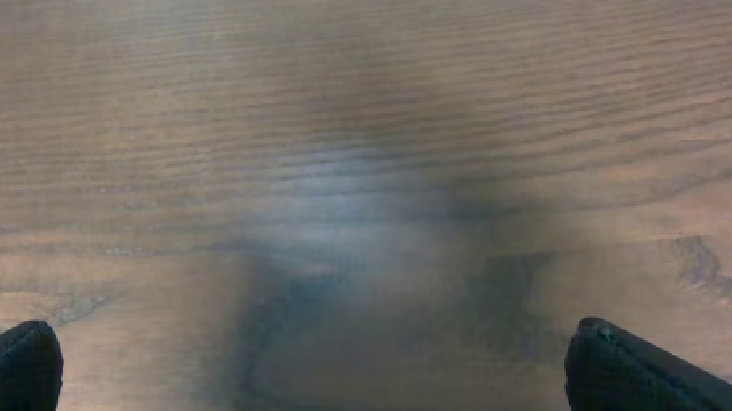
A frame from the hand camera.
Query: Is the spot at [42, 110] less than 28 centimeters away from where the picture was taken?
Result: Yes
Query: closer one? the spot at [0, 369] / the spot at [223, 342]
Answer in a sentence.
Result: In the comparison between the spot at [0, 369] and the spot at [223, 342], the closer to the camera is the spot at [0, 369].
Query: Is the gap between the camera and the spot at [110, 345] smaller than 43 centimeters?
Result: Yes
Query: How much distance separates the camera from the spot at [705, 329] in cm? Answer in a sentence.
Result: The distance between the lens and the spot at [705, 329] is 19.4 centimeters.
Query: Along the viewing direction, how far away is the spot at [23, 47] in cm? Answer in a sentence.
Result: Along the camera's viewing axis, the spot at [23, 47] is 22.6 centimeters out.
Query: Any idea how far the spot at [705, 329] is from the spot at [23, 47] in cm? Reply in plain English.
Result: Straight-line distance, the spot at [705, 329] to the spot at [23, 47]: 30.2 centimeters.
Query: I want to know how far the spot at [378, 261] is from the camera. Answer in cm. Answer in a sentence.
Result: The camera is separated from the spot at [378, 261] by 19.6 centimeters.
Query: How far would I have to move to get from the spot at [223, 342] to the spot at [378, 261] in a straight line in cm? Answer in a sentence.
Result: Measured point to point, the spot at [223, 342] and the spot at [378, 261] are 6.2 centimeters apart.
